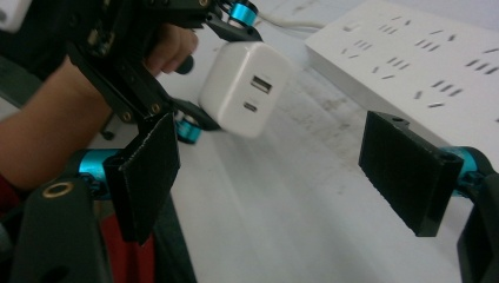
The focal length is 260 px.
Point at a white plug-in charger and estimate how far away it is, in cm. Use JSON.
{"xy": [252, 70], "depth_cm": 13.3}
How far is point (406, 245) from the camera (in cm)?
14.3
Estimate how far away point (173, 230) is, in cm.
31.1
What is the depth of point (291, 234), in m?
0.177
